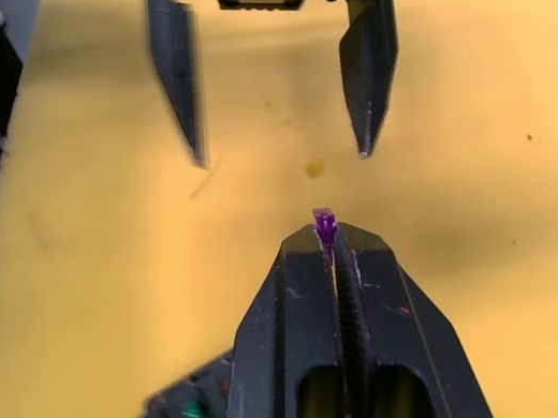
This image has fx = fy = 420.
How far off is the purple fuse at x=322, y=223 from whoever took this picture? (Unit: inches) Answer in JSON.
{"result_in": 3.9}
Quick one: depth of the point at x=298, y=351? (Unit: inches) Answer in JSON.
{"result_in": 2.4}
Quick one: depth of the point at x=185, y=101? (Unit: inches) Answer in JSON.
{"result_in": 5.7}
